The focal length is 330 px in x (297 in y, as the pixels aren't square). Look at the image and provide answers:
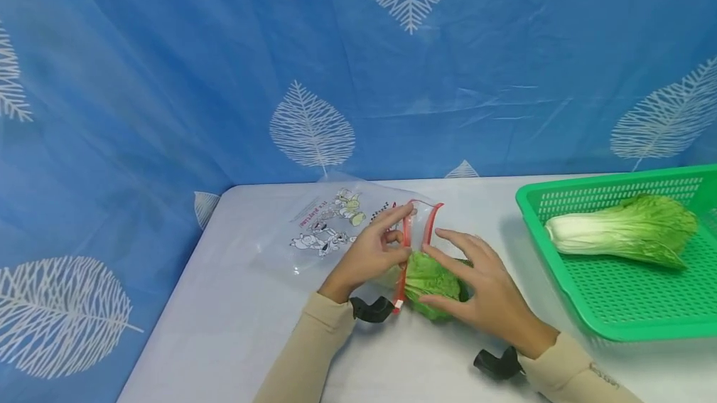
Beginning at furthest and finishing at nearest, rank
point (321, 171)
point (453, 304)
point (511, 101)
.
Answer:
point (321, 171) > point (511, 101) > point (453, 304)

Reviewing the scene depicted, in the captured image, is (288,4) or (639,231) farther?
(639,231)

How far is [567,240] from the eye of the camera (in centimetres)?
53.1

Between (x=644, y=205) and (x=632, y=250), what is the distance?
81 millimetres

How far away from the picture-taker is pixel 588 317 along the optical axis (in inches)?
16.26

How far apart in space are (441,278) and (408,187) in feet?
0.839

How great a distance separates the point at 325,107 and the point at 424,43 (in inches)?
8.11

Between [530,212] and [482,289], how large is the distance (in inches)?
6.99

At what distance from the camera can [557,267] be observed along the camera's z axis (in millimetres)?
456

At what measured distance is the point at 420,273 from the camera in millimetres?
501

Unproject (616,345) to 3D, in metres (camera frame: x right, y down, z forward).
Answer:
(0.352, 0.218, 0.476)

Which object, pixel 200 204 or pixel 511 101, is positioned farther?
pixel 200 204

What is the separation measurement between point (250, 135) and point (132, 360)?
1.510 feet

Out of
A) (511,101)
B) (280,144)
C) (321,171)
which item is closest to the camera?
(511,101)

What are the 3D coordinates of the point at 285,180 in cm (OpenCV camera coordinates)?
(-16.8, -5.3, 75.9)

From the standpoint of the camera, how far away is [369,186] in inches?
27.00

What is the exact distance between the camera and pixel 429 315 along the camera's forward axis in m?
0.507

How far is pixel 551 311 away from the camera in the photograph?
513 mm

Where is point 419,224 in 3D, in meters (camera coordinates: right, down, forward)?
(0.105, 0.043, 0.586)

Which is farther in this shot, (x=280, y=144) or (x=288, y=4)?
(x=280, y=144)

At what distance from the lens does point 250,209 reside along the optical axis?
2.322 feet

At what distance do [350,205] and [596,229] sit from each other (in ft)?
1.294

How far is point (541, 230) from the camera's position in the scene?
496 millimetres
